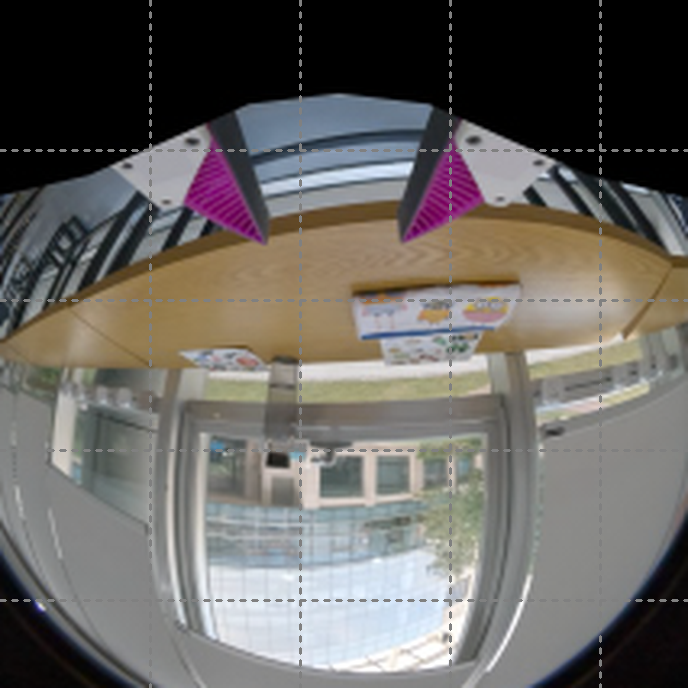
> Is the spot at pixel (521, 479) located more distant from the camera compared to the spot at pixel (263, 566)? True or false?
false
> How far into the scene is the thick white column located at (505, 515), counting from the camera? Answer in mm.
386 mm
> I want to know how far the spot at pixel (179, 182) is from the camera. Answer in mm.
77 mm
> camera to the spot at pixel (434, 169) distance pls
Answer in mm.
85 mm
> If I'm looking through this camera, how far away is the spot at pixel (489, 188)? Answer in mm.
86 mm
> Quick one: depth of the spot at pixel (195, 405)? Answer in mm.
571 mm
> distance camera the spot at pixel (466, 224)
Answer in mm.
192 mm
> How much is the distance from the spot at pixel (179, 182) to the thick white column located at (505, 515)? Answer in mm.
607 mm
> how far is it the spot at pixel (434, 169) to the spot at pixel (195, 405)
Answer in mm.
644 mm
